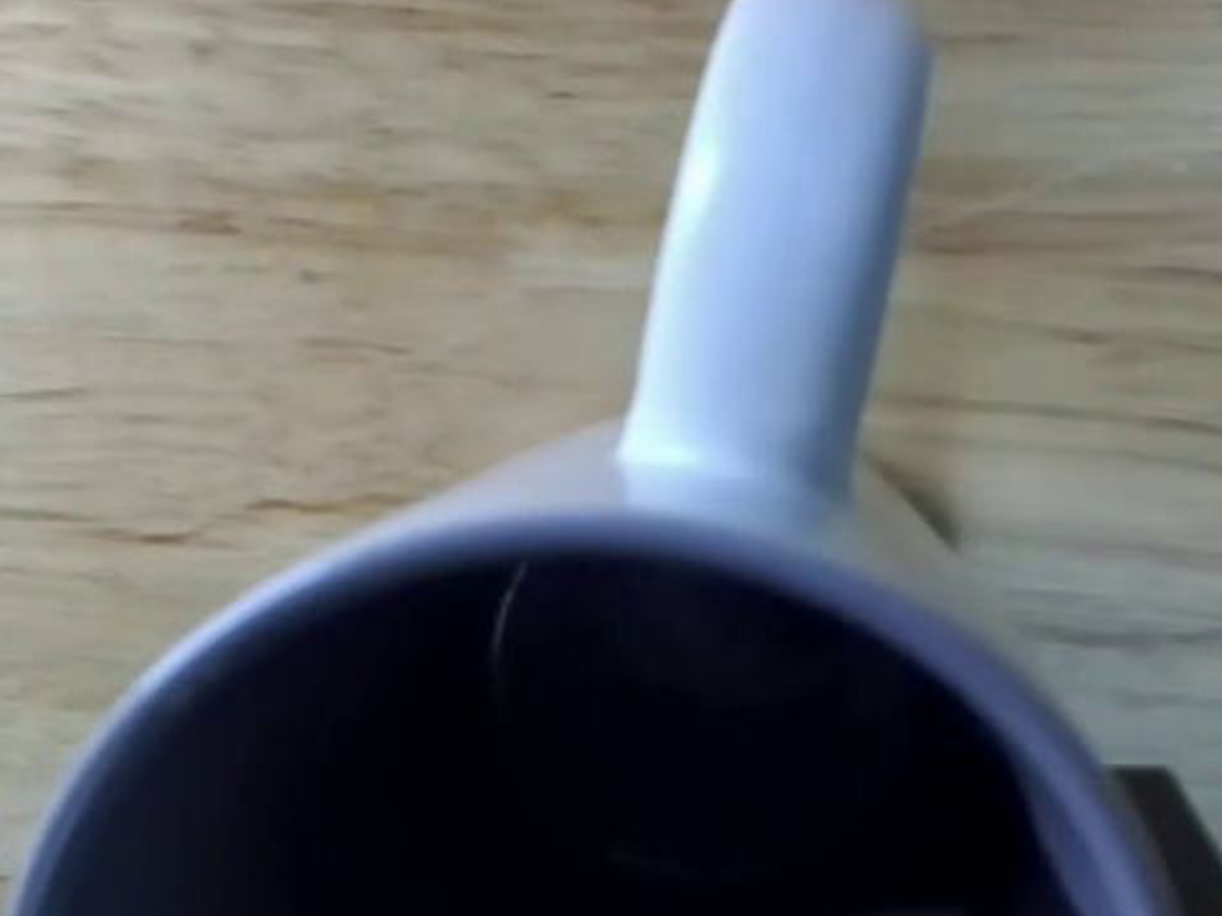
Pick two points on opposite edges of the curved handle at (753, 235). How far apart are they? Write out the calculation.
True size ≈ 1.8 cm
Edge pixels: (667, 217), (895, 265)
Apparent size = √((895 - 667)² + (265 - 217)²) = 233 px
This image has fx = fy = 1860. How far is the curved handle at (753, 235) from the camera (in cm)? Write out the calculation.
Distance from the camera = focal length · true size / apparent size = 1860 · 1.8 / 233 = 14.4 cm
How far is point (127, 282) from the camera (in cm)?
24.4
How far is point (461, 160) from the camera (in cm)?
23.6
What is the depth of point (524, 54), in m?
0.23
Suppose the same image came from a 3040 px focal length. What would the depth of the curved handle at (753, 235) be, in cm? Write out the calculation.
Distance from the camera = focal length · true size / apparent size = 3040 · 1.8 / 233 = 23.5 cm
